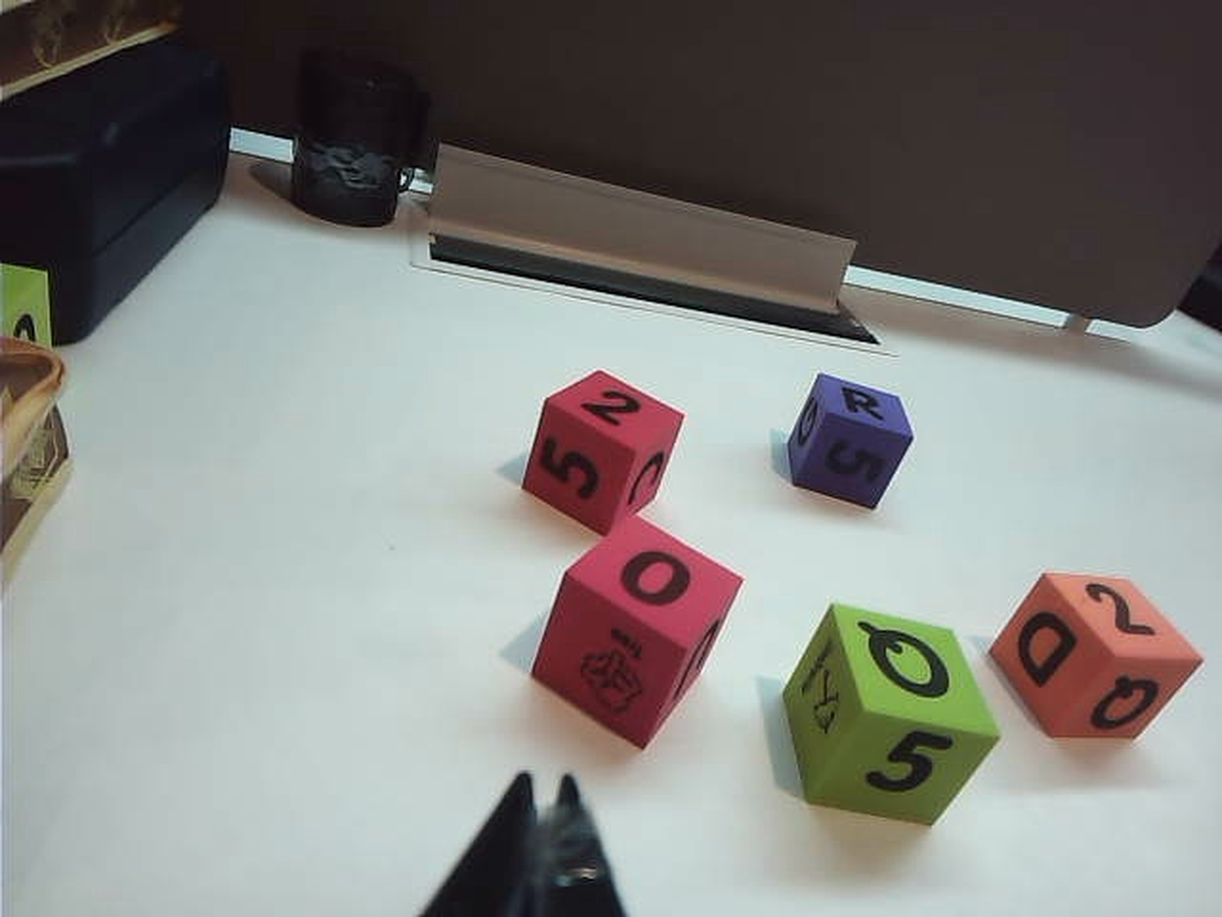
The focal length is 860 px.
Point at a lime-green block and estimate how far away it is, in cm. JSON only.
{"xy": [892, 726], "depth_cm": 28.6}
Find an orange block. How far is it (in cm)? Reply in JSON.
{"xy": [1093, 658], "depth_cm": 36.0}
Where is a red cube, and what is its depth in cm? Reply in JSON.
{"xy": [604, 440], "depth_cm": 38.2}
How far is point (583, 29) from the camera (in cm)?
66.1
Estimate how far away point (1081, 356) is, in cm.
86.9
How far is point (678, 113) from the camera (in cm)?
71.3
